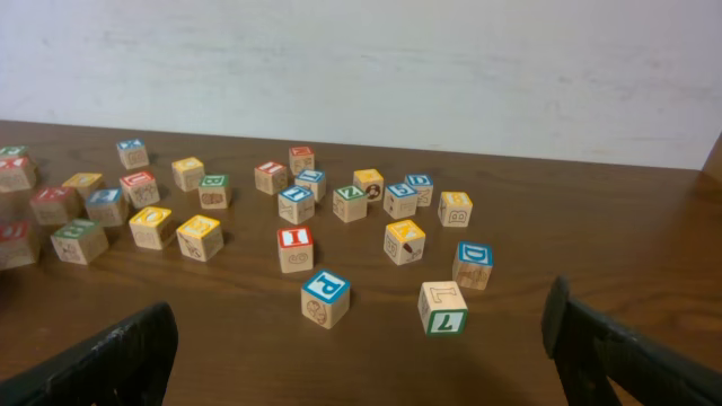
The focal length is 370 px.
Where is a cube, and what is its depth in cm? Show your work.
Pixel: (327, 288)
Edges: (313, 321), (336, 275)
Apparent span = √((336 - 313)² + (321 - 275)²) = 51 px
Real span ≈ 4.1 cm
Depth = focal length × real span / apparent span = 370 × 4.1 / 51 = 29.7 cm
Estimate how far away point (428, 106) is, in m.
0.583
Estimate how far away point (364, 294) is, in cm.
33.1
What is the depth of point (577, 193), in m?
0.522
